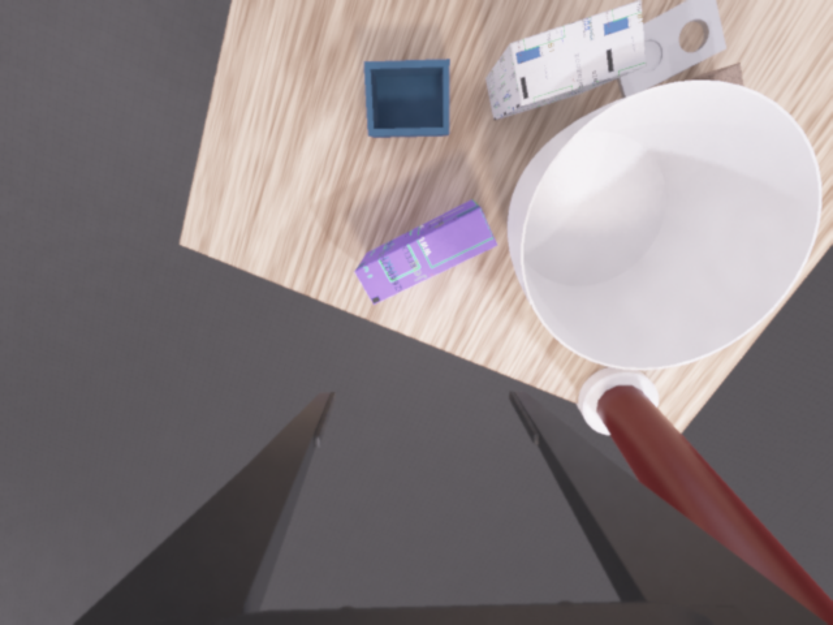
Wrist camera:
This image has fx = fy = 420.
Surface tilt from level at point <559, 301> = 79°
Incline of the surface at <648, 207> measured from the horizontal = 0°
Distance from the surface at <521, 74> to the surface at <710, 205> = 232mm
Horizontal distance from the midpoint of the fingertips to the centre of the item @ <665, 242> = 174mm
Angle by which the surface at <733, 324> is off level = 89°
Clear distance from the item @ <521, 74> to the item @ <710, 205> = 15mm
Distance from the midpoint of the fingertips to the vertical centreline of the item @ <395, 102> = 143mm
